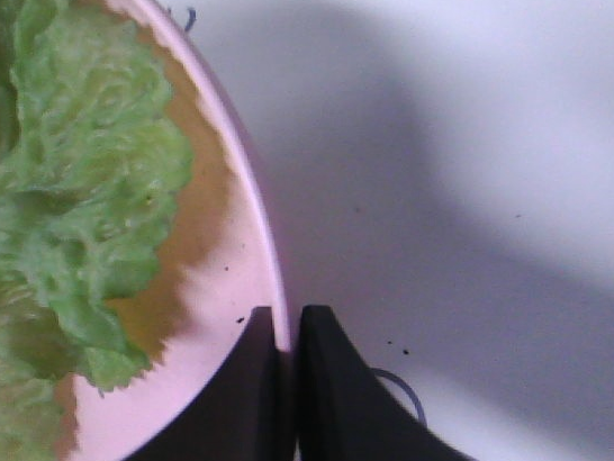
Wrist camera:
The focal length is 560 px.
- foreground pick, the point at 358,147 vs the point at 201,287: the point at 201,287
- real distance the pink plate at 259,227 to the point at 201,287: 1.0 in
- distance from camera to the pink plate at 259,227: 5.0 in
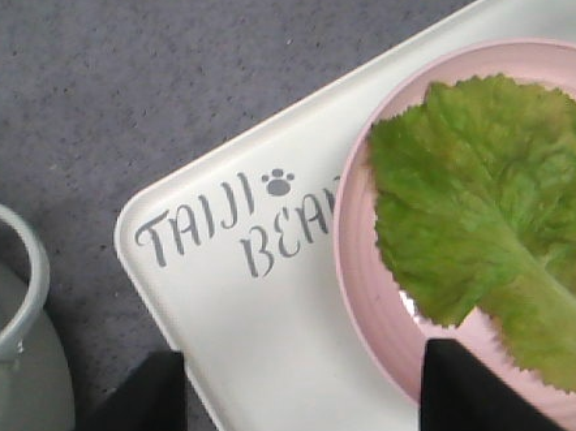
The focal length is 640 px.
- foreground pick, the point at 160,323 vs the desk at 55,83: the point at 160,323
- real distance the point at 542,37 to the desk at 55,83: 13.3 in
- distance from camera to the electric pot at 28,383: 11.4 in
